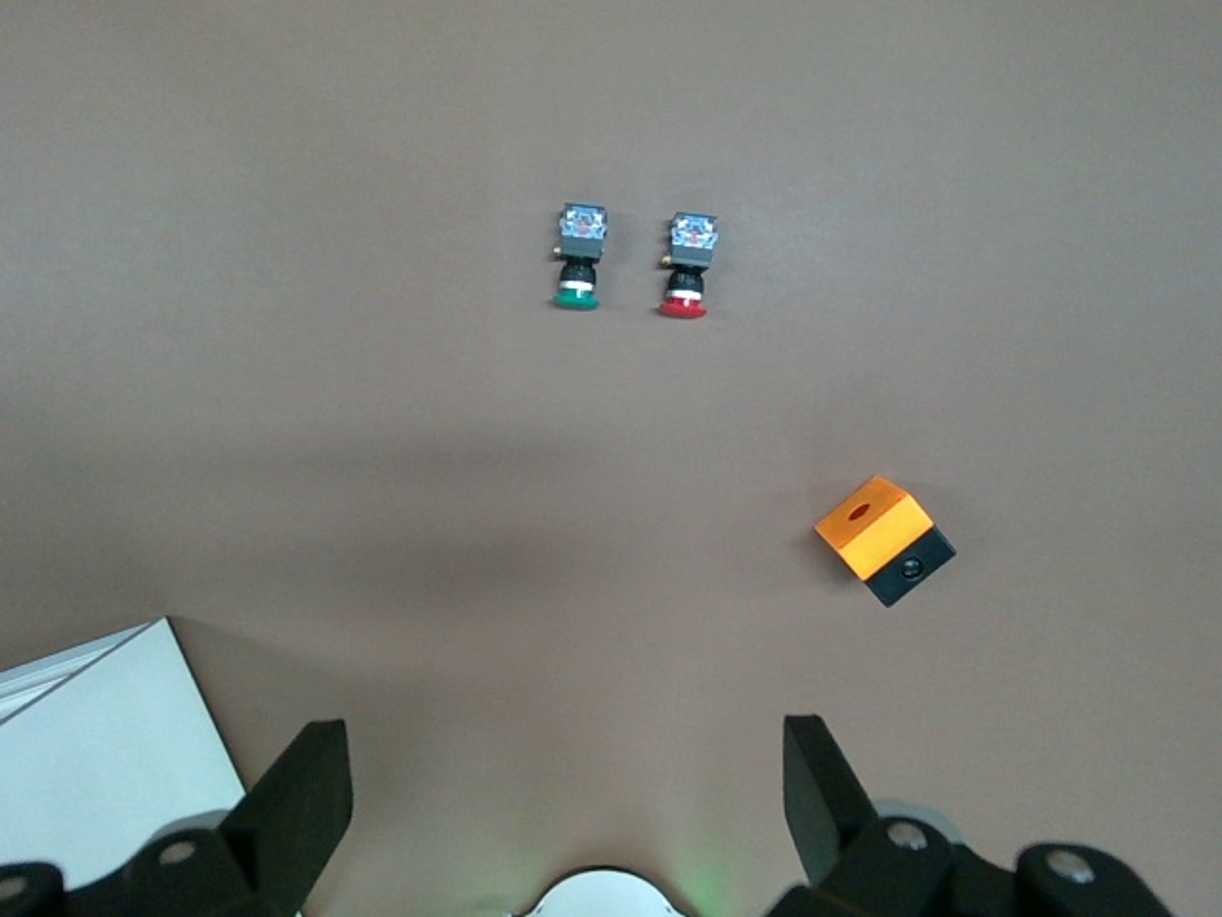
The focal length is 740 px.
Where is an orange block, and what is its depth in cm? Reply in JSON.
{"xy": [881, 520], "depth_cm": 57.5}
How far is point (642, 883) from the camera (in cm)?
71.6
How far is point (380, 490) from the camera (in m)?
0.65
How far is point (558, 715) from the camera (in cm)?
69.0
